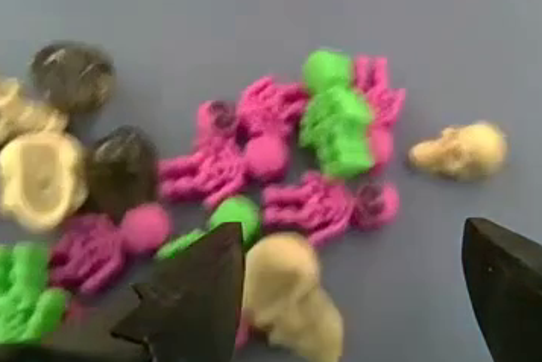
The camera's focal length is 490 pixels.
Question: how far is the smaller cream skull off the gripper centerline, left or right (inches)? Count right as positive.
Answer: 1.2

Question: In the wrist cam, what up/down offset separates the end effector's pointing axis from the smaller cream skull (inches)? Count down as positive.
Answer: -0.5

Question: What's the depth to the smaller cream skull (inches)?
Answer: 5.2

